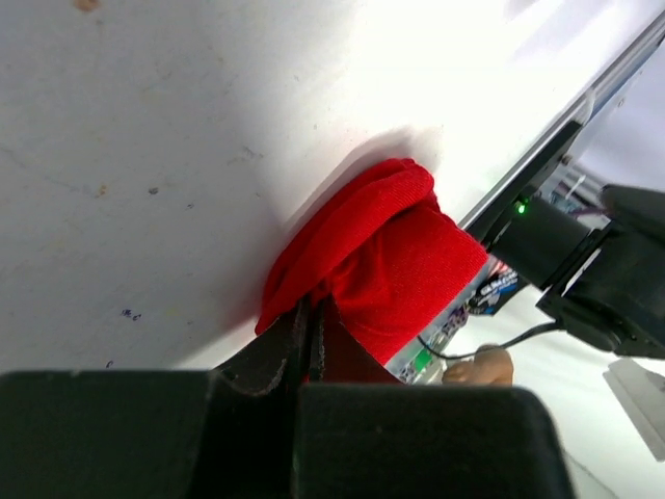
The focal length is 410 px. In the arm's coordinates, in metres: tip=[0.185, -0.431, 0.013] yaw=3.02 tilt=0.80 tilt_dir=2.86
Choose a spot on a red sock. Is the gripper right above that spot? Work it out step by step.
Red sock: at (374, 255)
Going straight down, the gripper lands at: (302, 288)
Error right in the picture ~ 0.020 m
Error up in the picture ~ 0.019 m
Picture right, in the arm's axes = (cos(yaw), sin(yaw)) = (cos(3.02), sin(3.02)) = (-0.993, 0.121)
Picture up, in the arm's axes = (-sin(yaw), cos(yaw)) = (-0.121, -0.993)
Move = error right * picture right + error up * picture up = 0.020 * (-0.993, 0.121) + 0.019 * (-0.121, -0.993) = (-0.022, -0.016) m
Target = tip + move = (0.185, -0.431) + (-0.022, -0.016) = (0.163, -0.447) m
Distance to move = sqrt((-0.022)**2 + (-0.016)**2) = 0.027 m
Lined up (within 0.02 m)? 0.027 >= 0.02, so no
